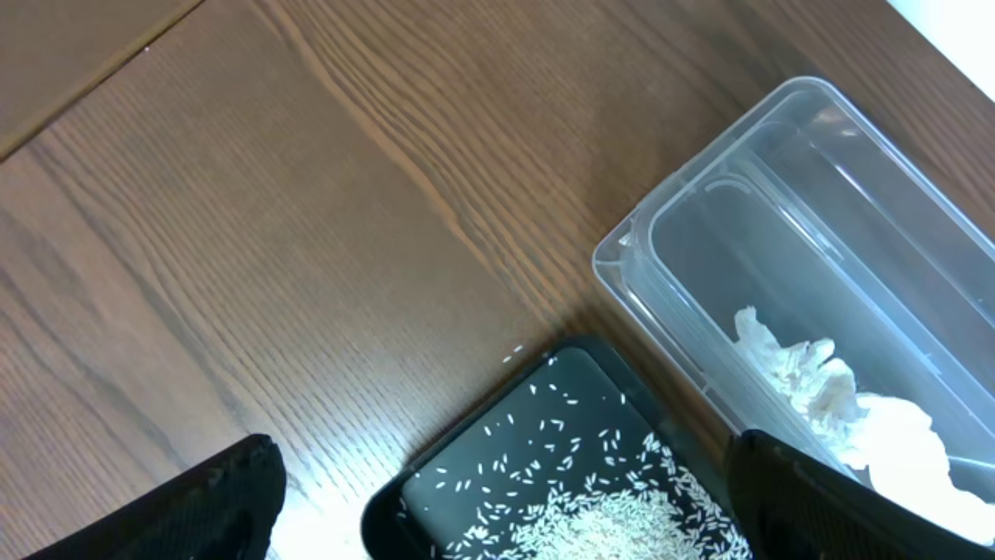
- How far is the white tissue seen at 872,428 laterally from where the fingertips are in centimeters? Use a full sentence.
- The lateral move that lines the hand up with the white tissue seen at 872,428 is 22.2 centimetres to the right.
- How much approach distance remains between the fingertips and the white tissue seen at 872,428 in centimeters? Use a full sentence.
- Along where the gripper points, the separation between its tips and the white tissue seen at 872,428 is 15.9 centimetres.
